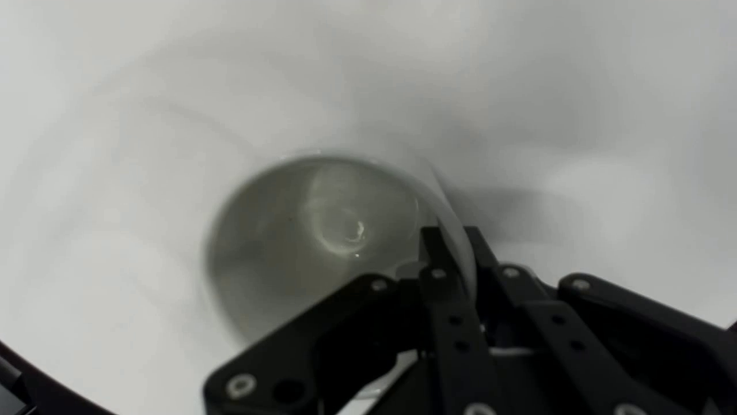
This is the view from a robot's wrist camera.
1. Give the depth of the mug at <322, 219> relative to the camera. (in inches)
~8.4 inches
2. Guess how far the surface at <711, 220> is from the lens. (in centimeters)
~20.4 centimeters
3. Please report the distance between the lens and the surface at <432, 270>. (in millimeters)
~130 millimeters
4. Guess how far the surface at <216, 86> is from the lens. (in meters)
~0.219 meters
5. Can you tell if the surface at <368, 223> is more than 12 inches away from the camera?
no
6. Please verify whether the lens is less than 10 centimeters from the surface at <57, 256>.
no
